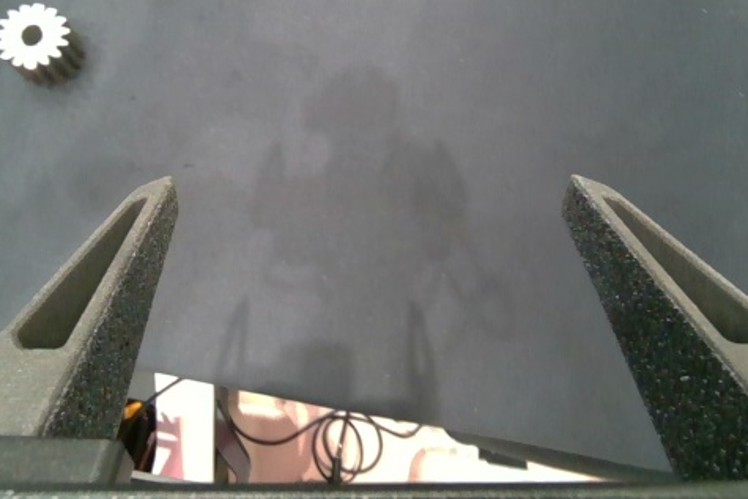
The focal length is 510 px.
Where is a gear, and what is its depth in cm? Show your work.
Position in the image: (38, 43)
Opposite edges: (18, 71), (62, 16)
Apparent size = √((62 - 18)² + (71 - 16)²) = 70 px
Physical size ≈ 4.2 cm
Depth = focal length · physical size / apparent size = 510 · 4.2 / 70 = 30.6 cm
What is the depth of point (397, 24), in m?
0.344
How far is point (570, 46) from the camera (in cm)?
34.8
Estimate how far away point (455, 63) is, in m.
0.340
